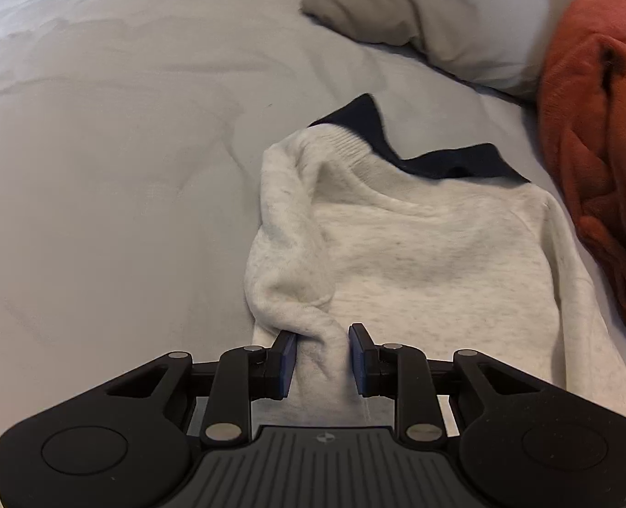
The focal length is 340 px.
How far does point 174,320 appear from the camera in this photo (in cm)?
16.2

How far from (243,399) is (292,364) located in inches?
1.99

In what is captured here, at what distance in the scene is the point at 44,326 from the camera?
0.141 m

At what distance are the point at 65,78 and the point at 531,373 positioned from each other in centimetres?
43.5

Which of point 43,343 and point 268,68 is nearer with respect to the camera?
point 43,343

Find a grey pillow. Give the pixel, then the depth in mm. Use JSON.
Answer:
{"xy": [438, 5], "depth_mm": 304}

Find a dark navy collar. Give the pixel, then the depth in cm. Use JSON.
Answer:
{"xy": [442, 161], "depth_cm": 22.0}

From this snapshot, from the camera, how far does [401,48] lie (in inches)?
13.22

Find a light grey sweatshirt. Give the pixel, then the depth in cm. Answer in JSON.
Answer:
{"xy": [415, 248], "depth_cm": 19.3}

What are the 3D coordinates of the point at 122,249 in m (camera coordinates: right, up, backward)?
(-0.107, 0.002, -0.171)

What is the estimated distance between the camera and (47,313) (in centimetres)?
14.4

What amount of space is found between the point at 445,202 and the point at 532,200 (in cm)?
9.8

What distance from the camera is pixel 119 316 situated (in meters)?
0.155

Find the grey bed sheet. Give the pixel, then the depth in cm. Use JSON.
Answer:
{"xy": [94, 152], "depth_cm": 19.1}

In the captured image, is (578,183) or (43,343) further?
(578,183)

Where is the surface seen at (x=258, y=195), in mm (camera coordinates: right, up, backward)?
(-33, 36, -204)

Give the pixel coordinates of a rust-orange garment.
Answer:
(621, 129)

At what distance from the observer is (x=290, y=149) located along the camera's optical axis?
185 millimetres

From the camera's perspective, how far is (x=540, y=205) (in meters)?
0.238

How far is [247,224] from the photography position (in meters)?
0.194

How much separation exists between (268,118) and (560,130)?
1.000 feet

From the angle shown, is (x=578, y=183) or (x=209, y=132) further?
(x=578, y=183)
